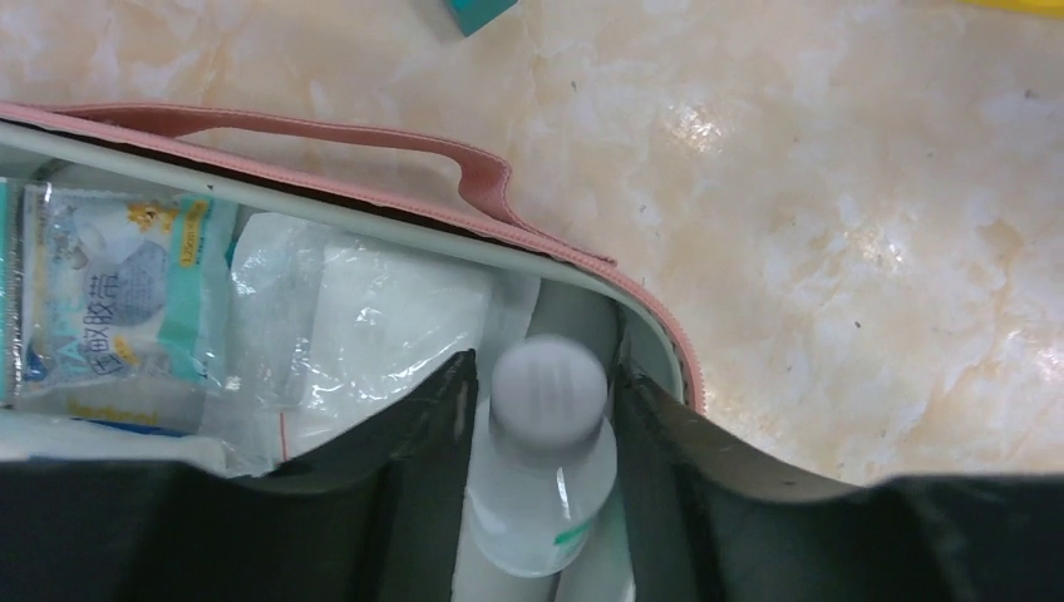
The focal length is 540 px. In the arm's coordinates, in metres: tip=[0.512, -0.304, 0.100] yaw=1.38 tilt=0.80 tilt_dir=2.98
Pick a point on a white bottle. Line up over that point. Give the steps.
White bottle: pixel (545, 448)
Going straight down, the gripper lands at: (541, 371)
Error right in the image ≈ 0.001 m
Error up in the image ≈ -0.016 m
Image right, in the arm's axes = (cos(yaw), sin(yaw)) = (cos(1.38), sin(1.38)) = (0.190, 0.982)
Image up, in the arm's axes = (-sin(yaw), cos(yaw)) = (-0.982, 0.190)
Move = error right · image right + error up · image up = 0.001 · (0.190, 0.982) + (-0.016) · (-0.982, 0.190) = (0.016, -0.002) m
Goal = tip + move = (0.512, -0.304) + (0.016, -0.002) = (0.528, -0.306) m
Length of the move = √(0.016² + (-0.002)²) = 0.016 m
Lined up to begin with (within 0.02 m)? 0.016 < 0.02, so yes
